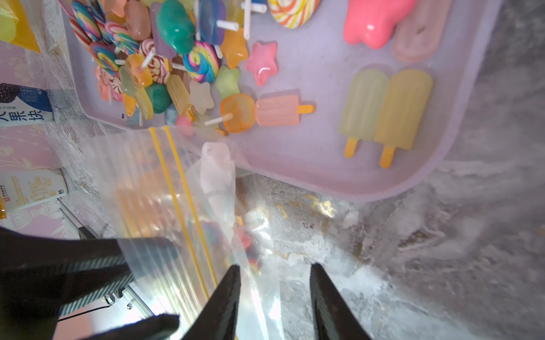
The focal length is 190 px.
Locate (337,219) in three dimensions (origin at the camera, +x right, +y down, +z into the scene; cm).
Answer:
(3.6, 2.7, 10.7)

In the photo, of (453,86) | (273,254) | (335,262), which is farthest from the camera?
(273,254)

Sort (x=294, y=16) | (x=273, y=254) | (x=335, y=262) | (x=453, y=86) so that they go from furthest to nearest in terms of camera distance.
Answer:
(x=273, y=254)
(x=335, y=262)
(x=294, y=16)
(x=453, y=86)

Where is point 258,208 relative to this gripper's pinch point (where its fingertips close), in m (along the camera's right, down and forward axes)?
(-0.010, -0.022, 0.042)

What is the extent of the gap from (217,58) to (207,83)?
0.055ft

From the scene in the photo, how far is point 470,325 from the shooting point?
8.3 cm

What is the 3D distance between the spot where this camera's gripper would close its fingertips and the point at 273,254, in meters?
0.04

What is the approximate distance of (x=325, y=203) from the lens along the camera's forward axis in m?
0.11

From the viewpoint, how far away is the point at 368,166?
0.09m

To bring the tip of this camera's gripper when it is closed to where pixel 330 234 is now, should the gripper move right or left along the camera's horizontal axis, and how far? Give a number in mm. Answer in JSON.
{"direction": "right", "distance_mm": 33}

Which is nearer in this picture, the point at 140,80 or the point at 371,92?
the point at 371,92

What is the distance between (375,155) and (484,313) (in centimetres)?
7.5

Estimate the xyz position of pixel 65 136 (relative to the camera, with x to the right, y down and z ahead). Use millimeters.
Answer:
(-412, -55, 379)

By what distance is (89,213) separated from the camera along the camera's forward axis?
39.1 cm

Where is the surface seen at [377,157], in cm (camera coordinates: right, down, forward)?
(4.7, -0.4, 8.7)

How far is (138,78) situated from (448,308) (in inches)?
8.88

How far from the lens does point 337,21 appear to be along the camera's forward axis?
8.5 centimetres

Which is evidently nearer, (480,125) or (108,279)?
(480,125)

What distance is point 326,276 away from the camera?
0.274 ft

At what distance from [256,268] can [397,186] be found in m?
0.12

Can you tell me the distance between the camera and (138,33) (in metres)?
0.13

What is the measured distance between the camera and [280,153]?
115mm

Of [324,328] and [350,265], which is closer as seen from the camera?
[324,328]

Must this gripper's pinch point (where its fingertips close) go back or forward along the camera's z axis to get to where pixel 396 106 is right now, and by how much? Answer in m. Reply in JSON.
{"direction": "back", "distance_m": 0.018}

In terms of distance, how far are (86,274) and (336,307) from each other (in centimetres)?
11.8

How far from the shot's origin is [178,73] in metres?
0.14
